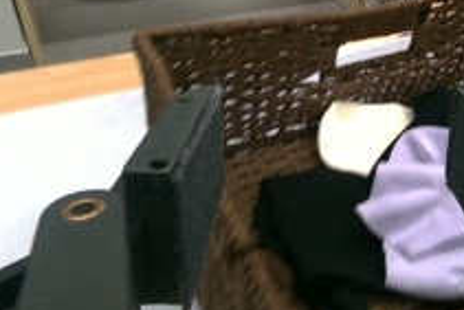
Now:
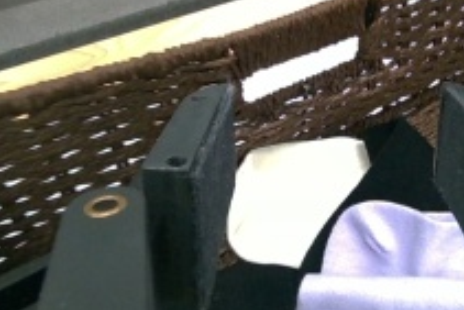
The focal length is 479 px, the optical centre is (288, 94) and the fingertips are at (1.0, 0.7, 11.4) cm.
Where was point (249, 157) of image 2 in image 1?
[333, 105]
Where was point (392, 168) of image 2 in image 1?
[434, 113]
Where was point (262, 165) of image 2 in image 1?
[342, 113]
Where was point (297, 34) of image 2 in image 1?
[377, 20]
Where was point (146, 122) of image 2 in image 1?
[276, 64]
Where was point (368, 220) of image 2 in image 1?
[419, 138]
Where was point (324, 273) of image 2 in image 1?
[392, 161]
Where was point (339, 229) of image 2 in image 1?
[399, 144]
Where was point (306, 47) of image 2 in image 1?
[381, 31]
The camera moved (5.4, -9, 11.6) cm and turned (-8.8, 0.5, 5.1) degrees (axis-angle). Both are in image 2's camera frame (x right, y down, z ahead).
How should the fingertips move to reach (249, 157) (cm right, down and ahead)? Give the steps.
Match in image 1: (333, 105)
Lens distortion: small
With the camera's turn undone = (333, 105) rotated by (8.8, -0.5, -5.1) degrees = (327, 27)
Parallax in y = 27 − 157 = -130 px
Pixels from centre = 27 − 94 = -67 px
Depth = (focal length × move down − pixels from centre × move ahead) ÷ parallax = (479 × (-9) − (-67) × 11.6) ÷ (-130) = (-4311 − (-777.2)) ÷ (-130) = -3533.8 ÷ (-130) = 27.2 cm
Right of the camera = (x − centre x) × depth ÷ focal length = (249 − 288) × 27.2 ÷ 479 = -2.2 cm
Down from the camera = (y − centre y) × depth ÷ focal length = (157 − 94) × 27.2 ÷ 479 = 3.6 cm
Offset = (right, down, depth) − fingertips = (-2.2, 3.6, 27.2) − (1.0, 0.7, 11.4) = (-3.2, 2.9, 15.8) cm
If I closed now, would that point be between the fingertips? no
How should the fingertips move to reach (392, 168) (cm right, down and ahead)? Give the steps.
Match in image 1: (434, 113)
Lens distortion: small
With the camera's turn undone = (434, 113) rotated by (8.8, -0.5, -5.1) degrees = (428, 26)
Parallax in y = 26 − 168 = -142 px
Pixels from centre = 26 − 94 = -68 px
Depth = (focal length × move down − pixels from centre × move ahead) ÷ parallax = (479 × (-9) − (-68) × 11.6) ÷ (-142) = (-4311 − (-788.8)) ÷ (-142) = -3522.2 ÷ (-142) = 24.8 cm
Right of the camera = (x − centre x) × depth ÷ focal length = (392 − 288) × 24.8 ÷ 479 = 5.4 cm
Down from the camera = (y − centre y) × depth ÷ focal length = (168 − 94) × 24.8 ÷ 479 = 3.8 cm
Offset = (right, down, depth) − fingertips = (5.4, 3.8, 24.8) − (1.0, 0.7, 11.4) = (4.4, 3.1, 13.4) cm
If I closed now, would that point be between the fingertips? no
